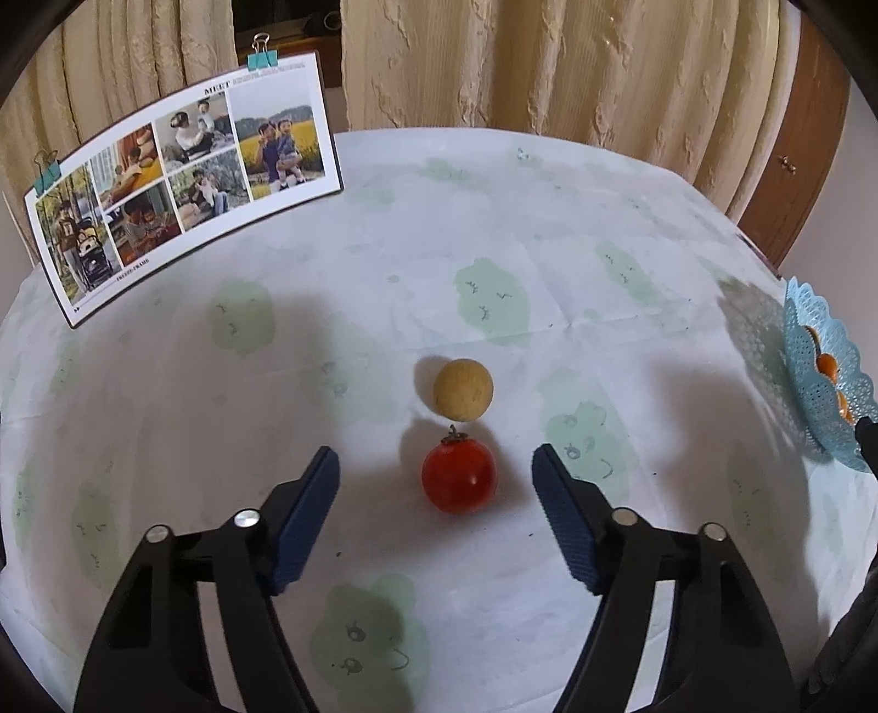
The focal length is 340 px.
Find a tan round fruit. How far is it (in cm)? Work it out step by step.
Position in the image: (462, 390)
Edges: (463, 358), (463, 422)
Size in the image = 422 - 358 = 64 px
True size ≈ 2.7 cm
Distance from the camera = focal length * true size / size in the image = 340 * 2.7 / 64 = 14.3 cm
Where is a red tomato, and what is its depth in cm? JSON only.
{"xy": [460, 477], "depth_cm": 11.3}
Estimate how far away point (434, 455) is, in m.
0.120
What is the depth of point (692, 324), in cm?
19.9
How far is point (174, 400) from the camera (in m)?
0.143
